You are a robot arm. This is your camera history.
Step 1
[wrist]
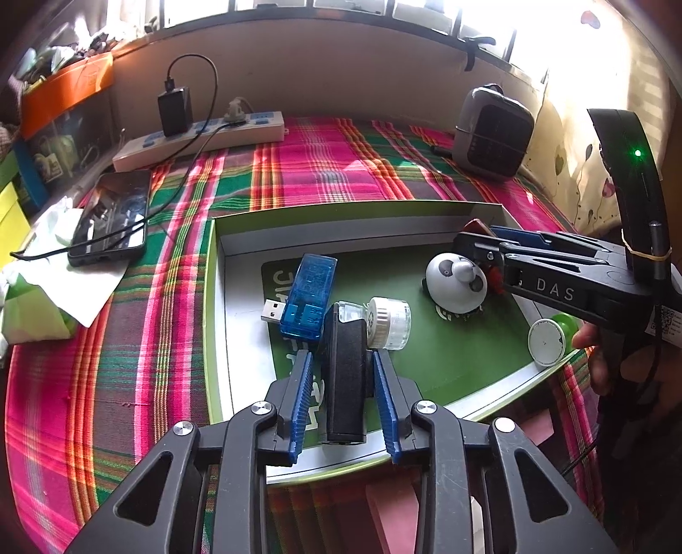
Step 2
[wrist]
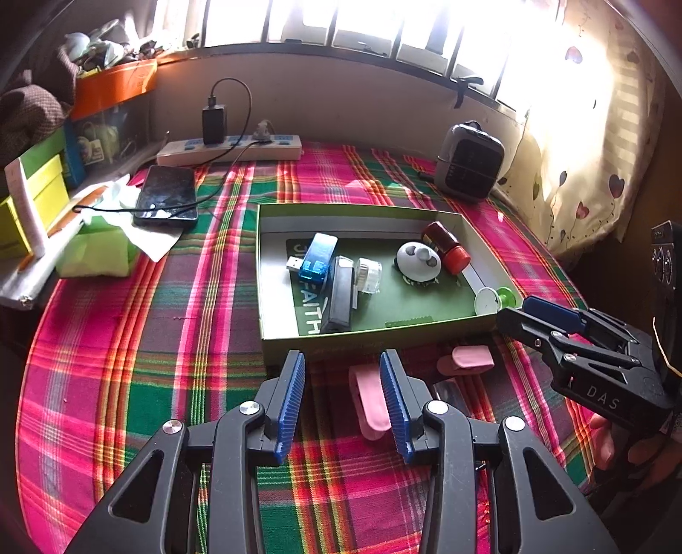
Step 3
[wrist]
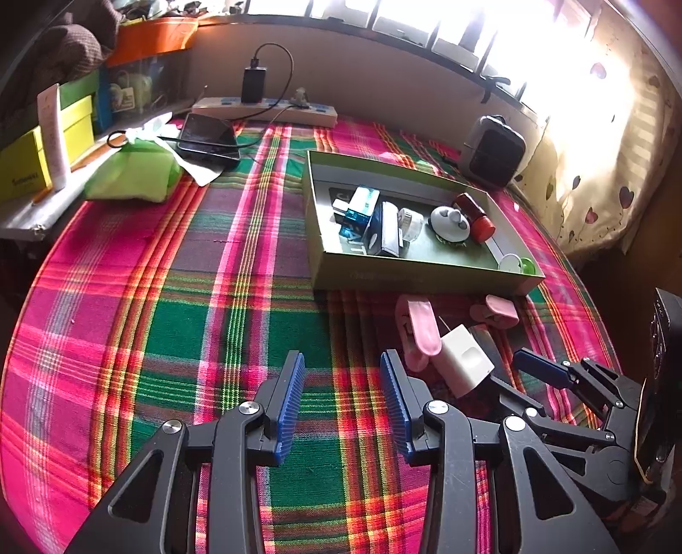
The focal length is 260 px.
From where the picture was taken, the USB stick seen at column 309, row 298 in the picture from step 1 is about 14 cm away.
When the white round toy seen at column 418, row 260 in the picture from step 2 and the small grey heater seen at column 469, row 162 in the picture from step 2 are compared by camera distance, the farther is the small grey heater.
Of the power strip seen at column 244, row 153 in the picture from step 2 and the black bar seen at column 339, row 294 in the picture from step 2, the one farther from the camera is the power strip.
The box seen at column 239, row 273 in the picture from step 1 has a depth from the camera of 16 cm.
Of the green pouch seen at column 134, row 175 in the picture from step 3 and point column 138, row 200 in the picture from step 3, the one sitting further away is point column 138, row 200 in the picture from step 3.
